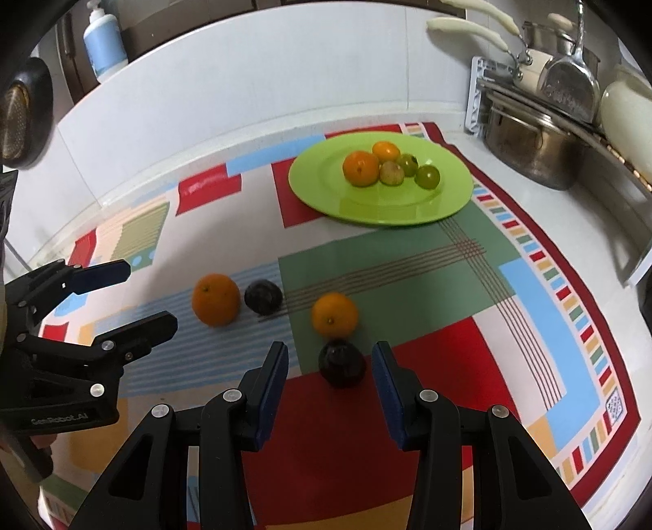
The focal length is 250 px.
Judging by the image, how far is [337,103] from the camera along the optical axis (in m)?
0.32

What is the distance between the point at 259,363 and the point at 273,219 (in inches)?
6.13

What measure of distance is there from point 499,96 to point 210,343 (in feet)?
1.59

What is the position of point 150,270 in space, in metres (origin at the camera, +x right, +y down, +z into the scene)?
(-0.209, -0.011, 0.239)

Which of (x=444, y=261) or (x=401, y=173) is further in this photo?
(x=401, y=173)

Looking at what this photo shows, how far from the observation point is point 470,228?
0.730ft

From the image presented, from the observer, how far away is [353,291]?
0.20 m

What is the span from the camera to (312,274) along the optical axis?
8.23 inches

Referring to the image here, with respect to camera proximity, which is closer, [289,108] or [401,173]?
[401,173]

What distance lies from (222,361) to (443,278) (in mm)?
187

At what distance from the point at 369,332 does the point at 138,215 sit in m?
0.40

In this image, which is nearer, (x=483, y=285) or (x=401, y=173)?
(x=483, y=285)

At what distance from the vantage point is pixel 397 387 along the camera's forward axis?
0.08 meters

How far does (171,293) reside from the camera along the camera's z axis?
215mm

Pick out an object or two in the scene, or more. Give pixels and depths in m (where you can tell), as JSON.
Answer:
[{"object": "soap bottle", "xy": [104, 41]}, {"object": "steel pot", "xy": [534, 151]}, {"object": "green plate", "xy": [326, 192], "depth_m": 0.262}, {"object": "dark plum", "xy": [263, 297], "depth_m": 0.176}]

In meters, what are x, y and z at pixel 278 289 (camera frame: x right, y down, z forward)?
(-0.038, 0.007, 0.184)

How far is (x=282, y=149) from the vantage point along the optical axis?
0.34m

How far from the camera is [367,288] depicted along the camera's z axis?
19.5 centimetres
